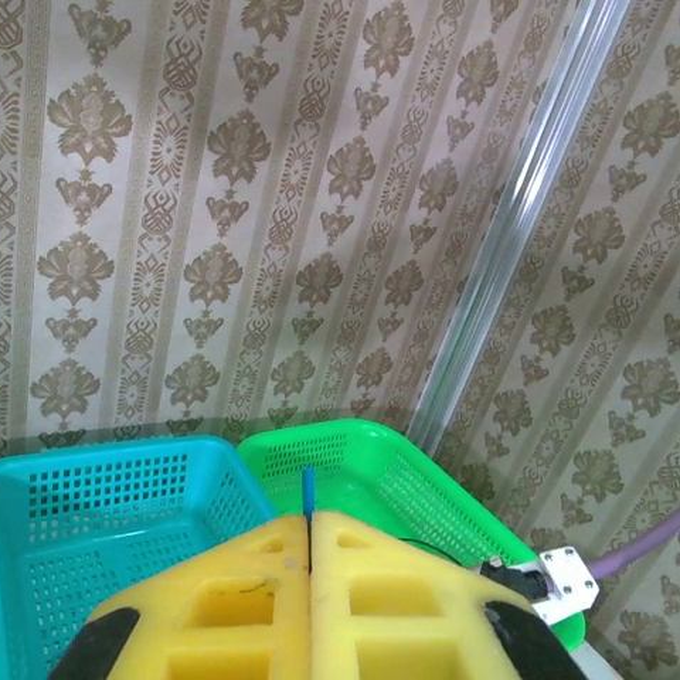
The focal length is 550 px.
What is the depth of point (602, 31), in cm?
66.6
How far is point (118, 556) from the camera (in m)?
0.59
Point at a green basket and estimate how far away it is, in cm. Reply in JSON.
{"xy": [373, 478], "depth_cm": 79.0}
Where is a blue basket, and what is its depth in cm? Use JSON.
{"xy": [84, 523], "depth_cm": 59.4}
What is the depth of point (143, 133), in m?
0.49
